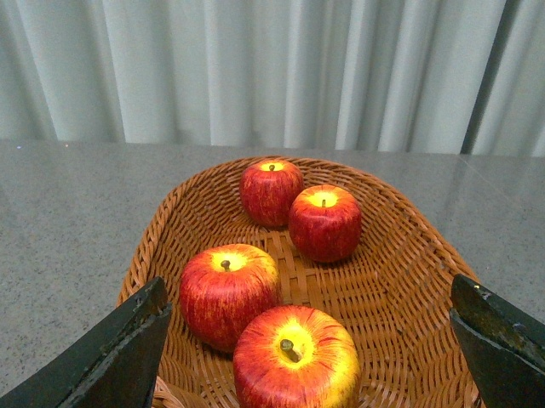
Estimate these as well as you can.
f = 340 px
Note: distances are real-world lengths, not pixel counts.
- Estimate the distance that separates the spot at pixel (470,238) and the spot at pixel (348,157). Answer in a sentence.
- A straight line from the spot at pixel (470,238) to the spot at pixel (348,157) would be 283 mm long.
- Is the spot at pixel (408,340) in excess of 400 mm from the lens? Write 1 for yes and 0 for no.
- 0
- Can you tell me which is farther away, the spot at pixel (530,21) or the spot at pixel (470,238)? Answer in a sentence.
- In this photo, of the spot at pixel (530,21) and the spot at pixel (470,238), the more distant one is the spot at pixel (530,21).
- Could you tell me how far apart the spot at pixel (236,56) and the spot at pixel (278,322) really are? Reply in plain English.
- Straight-line distance, the spot at pixel (236,56) to the spot at pixel (278,322): 523 mm.
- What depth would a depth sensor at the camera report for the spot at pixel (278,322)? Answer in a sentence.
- In this image, the depth of the spot at pixel (278,322) is roughly 186 mm.
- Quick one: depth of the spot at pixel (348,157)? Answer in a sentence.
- The camera is separated from the spot at pixel (348,157) by 633 mm.
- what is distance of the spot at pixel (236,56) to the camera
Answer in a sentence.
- Relative to the camera, the spot at pixel (236,56) sits at a depth of 588 mm.
